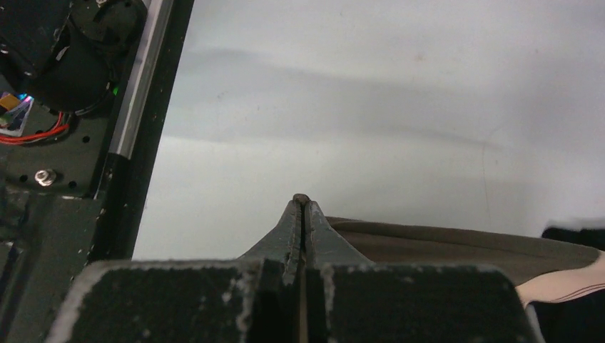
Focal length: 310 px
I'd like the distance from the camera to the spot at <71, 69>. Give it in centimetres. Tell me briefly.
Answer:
The depth of the spot at <71, 69> is 23.1 cm.
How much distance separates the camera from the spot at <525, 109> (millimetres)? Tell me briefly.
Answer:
The z-distance from the camera to the spot at <525, 109> is 305 mm.
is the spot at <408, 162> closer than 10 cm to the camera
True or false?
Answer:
false
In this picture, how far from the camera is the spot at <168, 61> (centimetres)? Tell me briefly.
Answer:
The depth of the spot at <168, 61> is 30.4 cm.
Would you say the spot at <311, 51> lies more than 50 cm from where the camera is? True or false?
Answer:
false
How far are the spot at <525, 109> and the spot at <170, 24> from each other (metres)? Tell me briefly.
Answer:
The estimated distance from the spot at <170, 24> to the spot at <525, 109> is 0.369 m.
